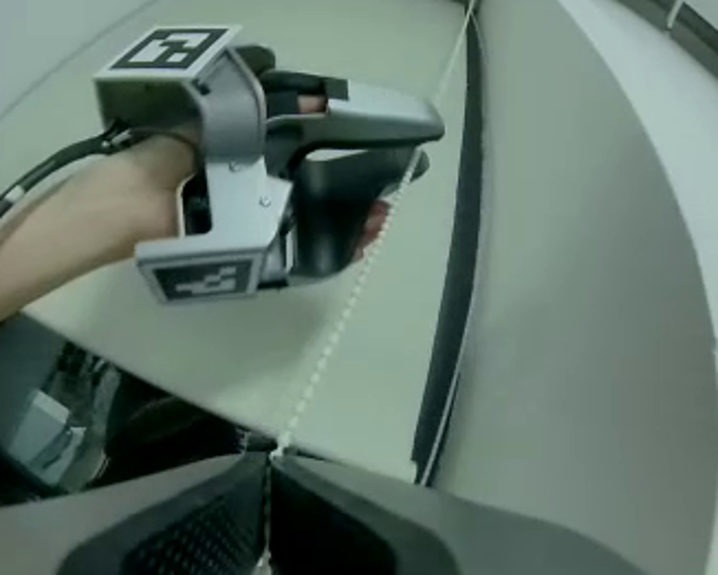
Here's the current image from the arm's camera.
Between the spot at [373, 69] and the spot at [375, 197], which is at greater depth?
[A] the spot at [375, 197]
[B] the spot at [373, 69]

[B] the spot at [373, 69]

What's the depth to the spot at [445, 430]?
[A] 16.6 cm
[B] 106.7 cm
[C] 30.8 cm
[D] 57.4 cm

[C] 30.8 cm

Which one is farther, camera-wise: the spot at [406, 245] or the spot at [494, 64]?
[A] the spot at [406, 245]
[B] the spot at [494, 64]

[B] the spot at [494, 64]

